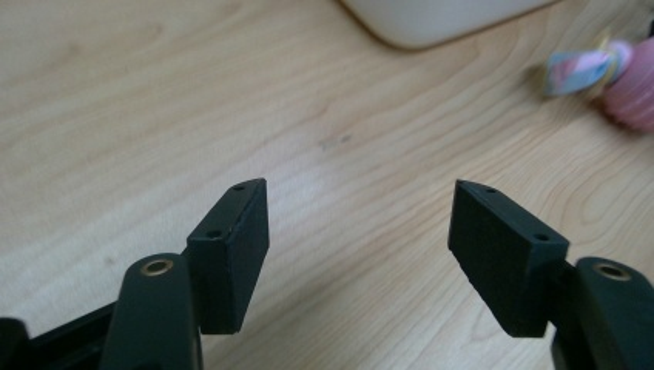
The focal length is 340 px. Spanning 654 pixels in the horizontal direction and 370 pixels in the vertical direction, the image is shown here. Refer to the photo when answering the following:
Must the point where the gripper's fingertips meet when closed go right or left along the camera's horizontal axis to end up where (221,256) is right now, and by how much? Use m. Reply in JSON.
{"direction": "left", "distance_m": 0.031}

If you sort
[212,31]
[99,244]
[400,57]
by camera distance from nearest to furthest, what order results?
[99,244] → [212,31] → [400,57]

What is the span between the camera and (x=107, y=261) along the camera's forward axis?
0.421 feet

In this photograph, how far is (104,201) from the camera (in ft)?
0.454

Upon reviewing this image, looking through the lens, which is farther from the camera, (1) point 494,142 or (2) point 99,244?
(1) point 494,142

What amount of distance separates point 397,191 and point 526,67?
15.3 centimetres

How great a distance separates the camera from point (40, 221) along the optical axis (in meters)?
0.130

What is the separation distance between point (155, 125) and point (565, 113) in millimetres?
248

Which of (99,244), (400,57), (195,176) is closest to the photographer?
(99,244)

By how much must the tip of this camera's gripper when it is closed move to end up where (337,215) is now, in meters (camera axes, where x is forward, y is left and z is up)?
(0.043, 0.005, -0.006)

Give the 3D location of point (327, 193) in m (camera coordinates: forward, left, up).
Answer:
(0.160, 0.000, -0.004)

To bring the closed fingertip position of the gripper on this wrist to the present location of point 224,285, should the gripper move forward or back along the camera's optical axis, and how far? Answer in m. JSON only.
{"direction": "back", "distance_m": 0.043}

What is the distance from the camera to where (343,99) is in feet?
0.620

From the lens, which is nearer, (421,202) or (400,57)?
(421,202)

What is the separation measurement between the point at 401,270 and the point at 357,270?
0.021m

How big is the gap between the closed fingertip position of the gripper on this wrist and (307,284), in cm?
4.6

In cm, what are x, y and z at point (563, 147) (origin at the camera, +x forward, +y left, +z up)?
(20.4, -14.5, 2.3)

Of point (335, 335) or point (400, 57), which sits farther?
point (400, 57)

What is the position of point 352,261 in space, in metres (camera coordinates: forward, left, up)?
(0.147, -0.011, -0.033)

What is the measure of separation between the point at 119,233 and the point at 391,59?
0.580 ft

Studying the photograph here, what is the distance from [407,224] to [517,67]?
0.516 feet

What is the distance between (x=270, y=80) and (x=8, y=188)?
12.4cm

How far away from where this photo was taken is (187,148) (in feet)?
0.514

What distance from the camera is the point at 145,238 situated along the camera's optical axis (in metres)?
0.135

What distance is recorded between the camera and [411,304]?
0.469 ft

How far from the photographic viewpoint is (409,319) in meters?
0.140

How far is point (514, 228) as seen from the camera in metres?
0.072
